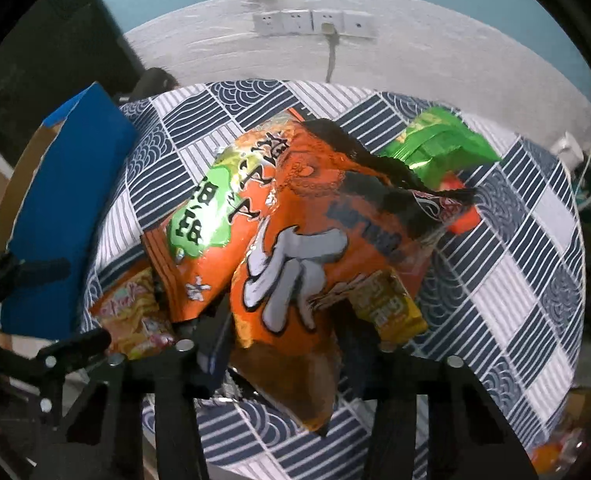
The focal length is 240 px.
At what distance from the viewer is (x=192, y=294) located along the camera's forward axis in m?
0.14

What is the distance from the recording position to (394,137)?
217 millimetres

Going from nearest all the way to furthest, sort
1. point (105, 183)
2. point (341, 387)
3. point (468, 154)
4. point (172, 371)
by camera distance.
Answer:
point (172, 371) → point (468, 154) → point (341, 387) → point (105, 183)

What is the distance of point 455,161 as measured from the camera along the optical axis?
0.14 metres

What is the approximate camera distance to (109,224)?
8.22 inches

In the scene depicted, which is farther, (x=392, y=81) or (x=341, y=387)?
(x=392, y=81)

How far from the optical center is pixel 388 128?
219 mm

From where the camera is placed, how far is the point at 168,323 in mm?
148

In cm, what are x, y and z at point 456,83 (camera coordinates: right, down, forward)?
(51.9, -49.7, 51.2)

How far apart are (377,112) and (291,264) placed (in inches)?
8.68

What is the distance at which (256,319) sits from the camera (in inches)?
3.24

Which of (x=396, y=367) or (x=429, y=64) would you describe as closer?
(x=396, y=367)

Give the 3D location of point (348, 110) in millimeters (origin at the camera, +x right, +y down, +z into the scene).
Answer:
(58, -139, 227)

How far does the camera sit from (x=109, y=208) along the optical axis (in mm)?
224

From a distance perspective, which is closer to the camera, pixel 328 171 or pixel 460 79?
pixel 328 171

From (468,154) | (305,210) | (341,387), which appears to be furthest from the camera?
(341,387)

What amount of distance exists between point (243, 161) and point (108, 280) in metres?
0.19

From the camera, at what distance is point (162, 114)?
25.4 centimetres

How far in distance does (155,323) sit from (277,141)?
5.76 inches

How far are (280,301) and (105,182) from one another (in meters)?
0.29

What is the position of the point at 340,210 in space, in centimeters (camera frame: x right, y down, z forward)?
(1.6, -1.1, 8.5)

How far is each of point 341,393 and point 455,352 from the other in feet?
0.35
